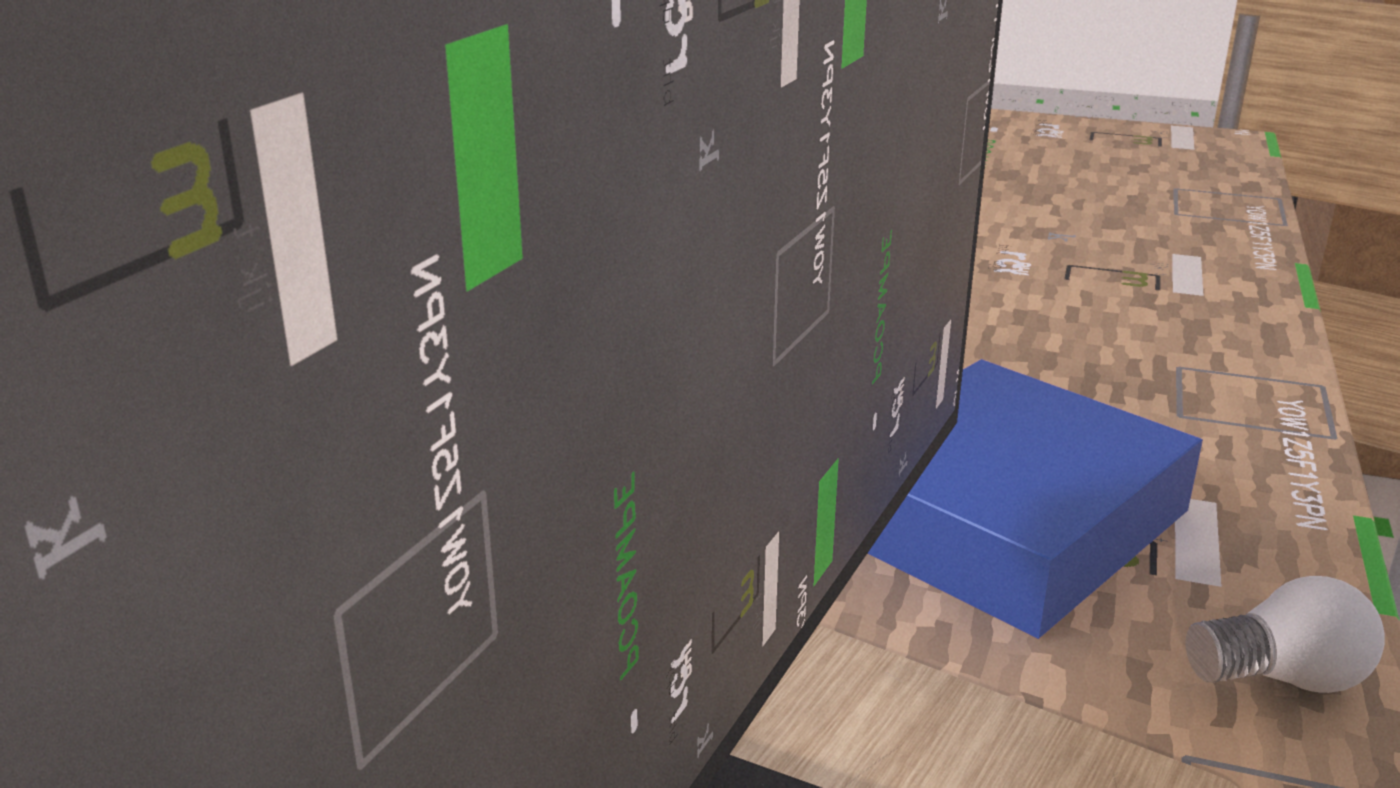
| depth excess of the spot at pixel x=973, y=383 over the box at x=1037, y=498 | 104 millimeters |
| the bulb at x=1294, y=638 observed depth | 538 millimeters |
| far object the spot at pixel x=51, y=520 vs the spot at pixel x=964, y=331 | the spot at pixel x=964, y=331 |
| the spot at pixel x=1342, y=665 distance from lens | 535 millimeters |
